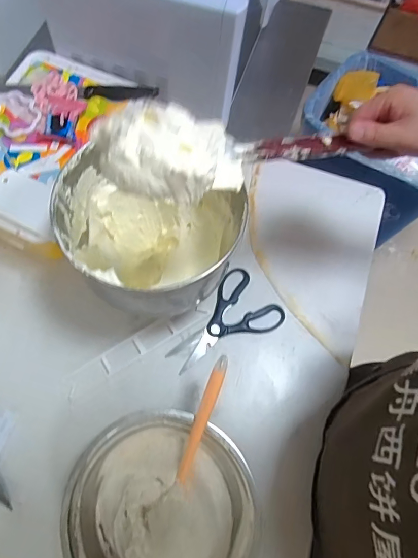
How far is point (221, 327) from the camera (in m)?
0.626
